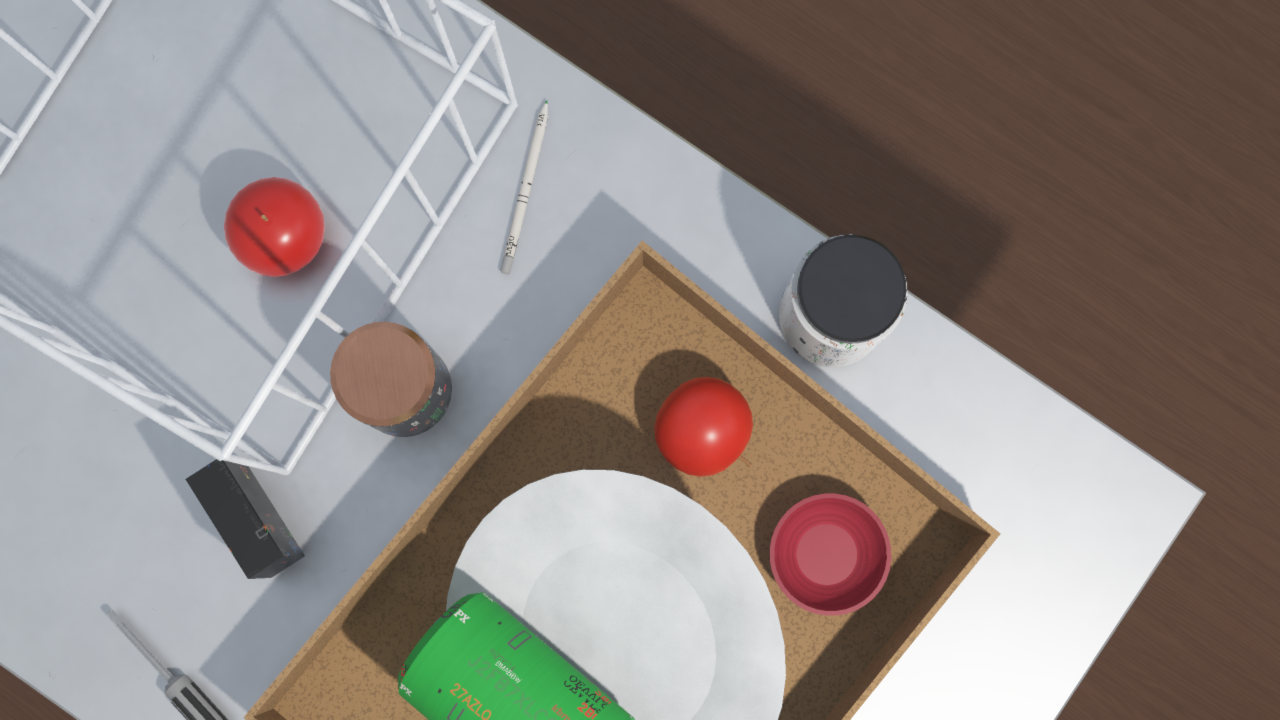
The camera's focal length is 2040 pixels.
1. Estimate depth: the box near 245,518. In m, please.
about 1.31 m
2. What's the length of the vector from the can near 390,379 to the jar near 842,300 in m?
about 0.29 m
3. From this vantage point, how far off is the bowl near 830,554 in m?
about 1.38 m
